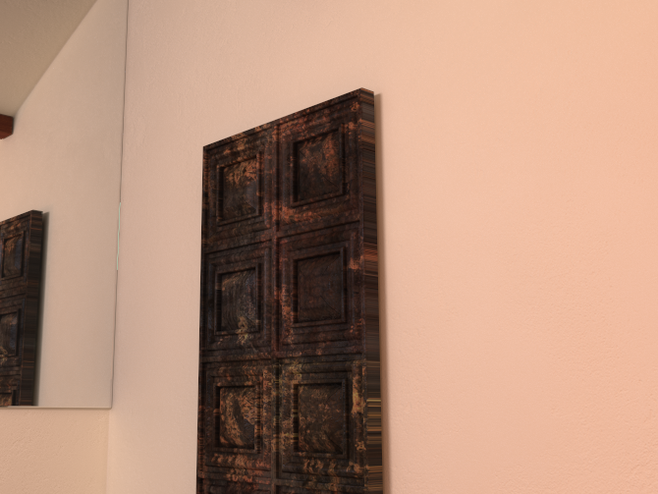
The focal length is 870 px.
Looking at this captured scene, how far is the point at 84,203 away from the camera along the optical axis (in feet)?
9.53

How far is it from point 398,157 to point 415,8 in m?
0.38

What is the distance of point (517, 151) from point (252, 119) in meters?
0.93

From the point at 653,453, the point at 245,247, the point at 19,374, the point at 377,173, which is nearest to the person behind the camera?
the point at 653,453

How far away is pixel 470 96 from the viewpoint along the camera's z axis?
6.55ft

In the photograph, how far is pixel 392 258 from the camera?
6.82ft

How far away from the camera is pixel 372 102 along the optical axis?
2.18 metres

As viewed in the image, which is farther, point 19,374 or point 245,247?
point 19,374

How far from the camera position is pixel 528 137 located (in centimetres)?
187

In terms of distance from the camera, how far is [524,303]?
1.81 meters

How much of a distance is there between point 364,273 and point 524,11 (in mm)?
674

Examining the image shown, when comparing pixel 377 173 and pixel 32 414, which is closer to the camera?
pixel 377 173

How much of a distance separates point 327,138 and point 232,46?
656 millimetres

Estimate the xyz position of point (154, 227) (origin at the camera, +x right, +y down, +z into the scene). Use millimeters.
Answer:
(-573, -65, 2831)

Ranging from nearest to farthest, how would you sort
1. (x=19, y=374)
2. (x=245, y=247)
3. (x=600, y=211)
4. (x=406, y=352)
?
(x=600, y=211) → (x=406, y=352) → (x=245, y=247) → (x=19, y=374)

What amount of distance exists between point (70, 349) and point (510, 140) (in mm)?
1609

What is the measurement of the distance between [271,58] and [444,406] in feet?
3.84

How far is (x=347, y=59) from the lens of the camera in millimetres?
2309

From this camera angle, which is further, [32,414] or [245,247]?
[32,414]

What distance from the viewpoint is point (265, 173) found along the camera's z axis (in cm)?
237

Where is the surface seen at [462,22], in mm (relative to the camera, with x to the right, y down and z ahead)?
(306, -520, 2056)

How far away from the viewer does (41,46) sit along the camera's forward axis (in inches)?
114

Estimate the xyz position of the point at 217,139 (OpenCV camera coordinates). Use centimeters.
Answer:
(-34, -33, 266)
